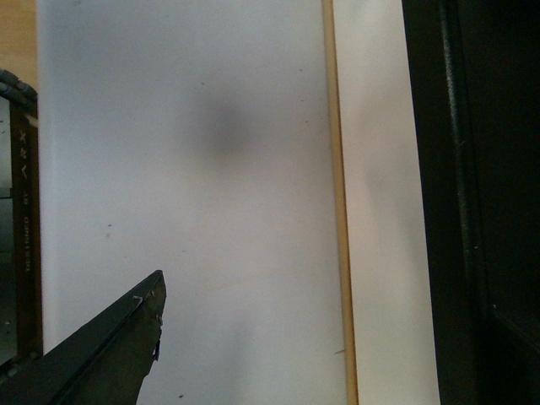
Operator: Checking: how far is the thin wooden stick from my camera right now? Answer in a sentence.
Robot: It's roughly 256 millimeters from the lens.
